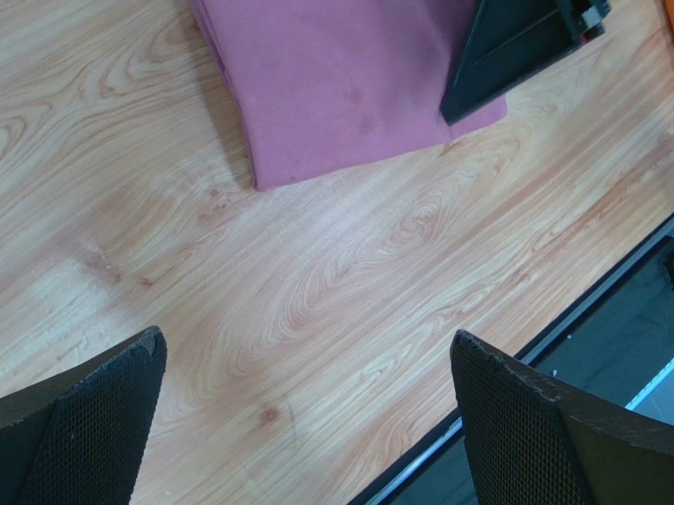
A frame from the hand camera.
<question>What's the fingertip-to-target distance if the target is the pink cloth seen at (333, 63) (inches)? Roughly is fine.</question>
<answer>11</answer>
